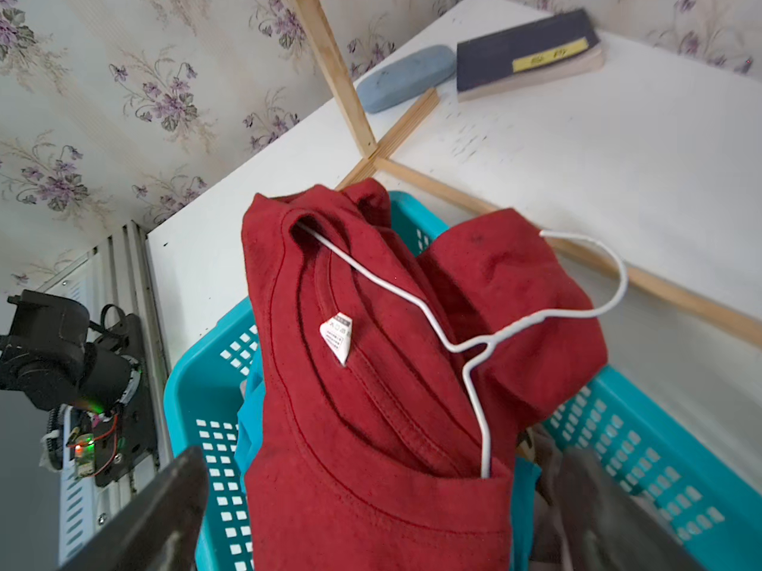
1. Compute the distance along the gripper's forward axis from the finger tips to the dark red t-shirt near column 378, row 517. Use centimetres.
4.0 cm.
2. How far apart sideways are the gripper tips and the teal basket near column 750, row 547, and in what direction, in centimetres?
Right 17.5 cm.
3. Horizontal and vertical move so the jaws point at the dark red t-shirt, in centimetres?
Left 0.0 cm, down 8.5 cm.
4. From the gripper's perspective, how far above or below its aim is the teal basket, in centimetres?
Down 11.7 cm.
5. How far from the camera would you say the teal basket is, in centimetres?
18.8 cm.
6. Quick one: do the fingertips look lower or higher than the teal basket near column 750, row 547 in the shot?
Higher.
